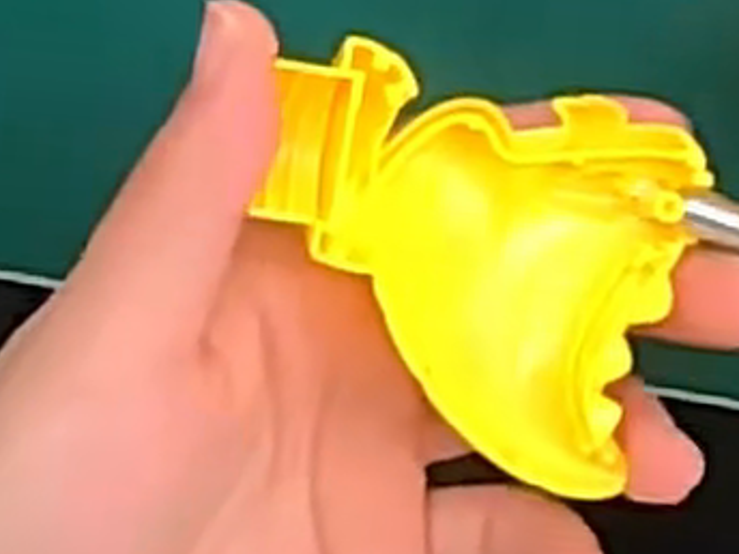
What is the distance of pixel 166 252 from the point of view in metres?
0.23

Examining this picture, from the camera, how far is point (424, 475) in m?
0.28

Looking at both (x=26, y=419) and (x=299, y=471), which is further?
(x=299, y=471)

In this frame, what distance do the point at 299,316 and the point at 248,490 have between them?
29 millimetres

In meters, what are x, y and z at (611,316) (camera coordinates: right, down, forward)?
(0.037, 0.006, 0.251)

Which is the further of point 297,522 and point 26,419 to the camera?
point 297,522

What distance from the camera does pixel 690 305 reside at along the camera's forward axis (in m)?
0.25

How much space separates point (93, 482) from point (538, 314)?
0.237 feet

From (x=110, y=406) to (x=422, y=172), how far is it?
0.06 meters

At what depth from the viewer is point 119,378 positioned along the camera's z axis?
0.774ft

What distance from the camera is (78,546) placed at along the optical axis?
237 mm

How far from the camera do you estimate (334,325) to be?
0.26 m

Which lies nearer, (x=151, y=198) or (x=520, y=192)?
(x=151, y=198)

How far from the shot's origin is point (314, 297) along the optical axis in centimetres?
25.9

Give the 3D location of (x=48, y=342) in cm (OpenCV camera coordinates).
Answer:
(-4.5, 0.9, 23.7)

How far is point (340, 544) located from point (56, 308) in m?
0.07

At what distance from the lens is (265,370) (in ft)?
0.84

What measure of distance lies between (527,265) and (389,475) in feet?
0.14

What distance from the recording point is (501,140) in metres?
0.26

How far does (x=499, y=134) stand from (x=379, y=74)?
0.03 metres

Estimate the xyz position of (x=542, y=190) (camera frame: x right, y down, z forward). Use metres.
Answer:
(0.027, -0.014, 0.259)
